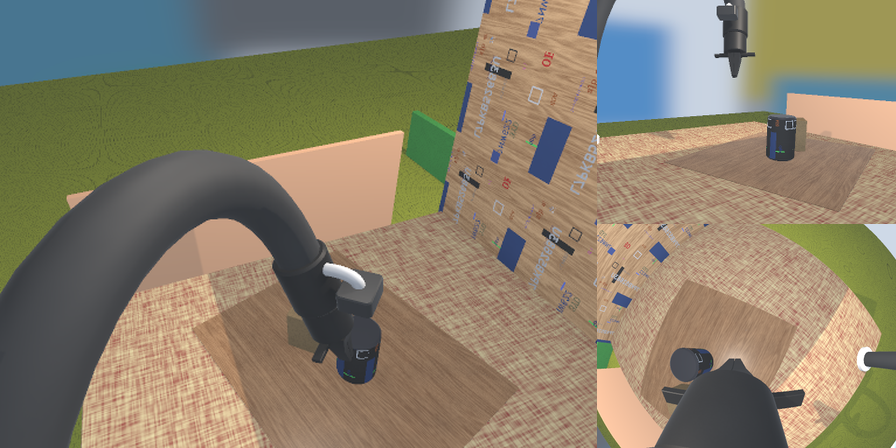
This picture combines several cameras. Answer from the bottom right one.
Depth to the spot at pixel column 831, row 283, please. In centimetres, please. Close to 35.2 cm.
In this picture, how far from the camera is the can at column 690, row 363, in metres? 0.231 m, roughly.
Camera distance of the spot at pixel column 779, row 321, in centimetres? Somewhere near 34.4 cm.
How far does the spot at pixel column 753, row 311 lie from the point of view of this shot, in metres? It's 0.350 m away.
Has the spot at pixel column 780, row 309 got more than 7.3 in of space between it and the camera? yes
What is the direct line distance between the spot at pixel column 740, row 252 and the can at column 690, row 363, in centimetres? They're about 39.9 cm apart.
